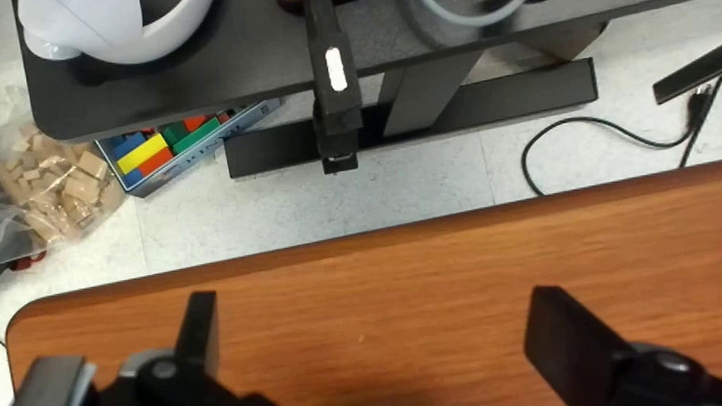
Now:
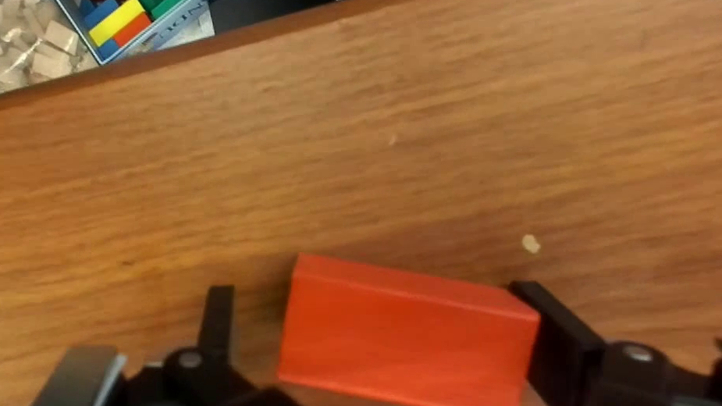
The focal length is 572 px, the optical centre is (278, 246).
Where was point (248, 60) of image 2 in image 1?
[264, 281]
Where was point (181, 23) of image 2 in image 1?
[198, 156]
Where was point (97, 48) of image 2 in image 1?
[124, 175]
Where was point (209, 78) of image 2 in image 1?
[237, 291]
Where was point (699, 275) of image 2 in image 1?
out of view
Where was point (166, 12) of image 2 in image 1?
[187, 148]
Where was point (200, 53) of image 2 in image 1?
[232, 274]
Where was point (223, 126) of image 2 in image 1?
[245, 323]
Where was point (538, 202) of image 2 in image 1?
[460, 385]
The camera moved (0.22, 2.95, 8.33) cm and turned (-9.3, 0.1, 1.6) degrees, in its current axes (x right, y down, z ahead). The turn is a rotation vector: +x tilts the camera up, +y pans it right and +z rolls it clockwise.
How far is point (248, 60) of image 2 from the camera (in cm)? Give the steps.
Same point in image 1: (264, 281)
Lens distortion: small
Without the rotation = (264, 281) rotated by (9.3, -0.1, -1.6) degrees = (263, 188)
Shift in y = 188 - 60 = 128 px
Pixels from centre = 188 - 246 = -58 px
Depth = (focal length * move down - pixels from centre * move ahead) / shift = (572 * 2.95 - (-58) * 8.33) / 128 = (1687.4 - (-483.14)) / 128 = 2170.54 / 128 = 17.0 cm
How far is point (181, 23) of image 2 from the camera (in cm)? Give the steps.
Same point in image 1: (198, 156)
Lens distortion: small
Without the rotation = (198, 156) rotated by (9.3, -0.1, -1.6) degrees = (190, 60)
Shift in y = 60 - 23 = 37 px
Pixels from centre = 60 - 246 = -186 px
Depth = (focal length * move down - pixels from centre * move ahead) / shift = (572 * 2.95 - (-186) * 8.33) / 37 = (1687.4 - (-1549.38)) / 37 = 3236.78 / 37 = 87.5 cm
